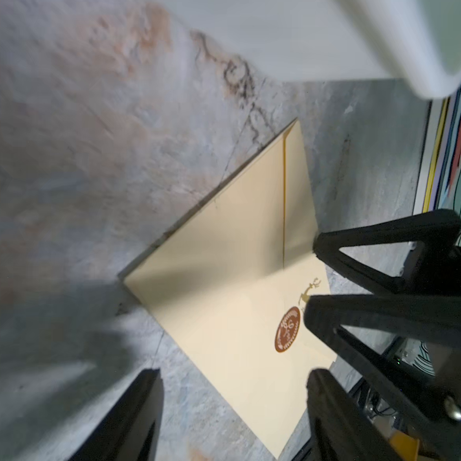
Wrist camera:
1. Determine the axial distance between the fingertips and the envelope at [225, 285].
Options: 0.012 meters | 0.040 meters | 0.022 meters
0.040 meters
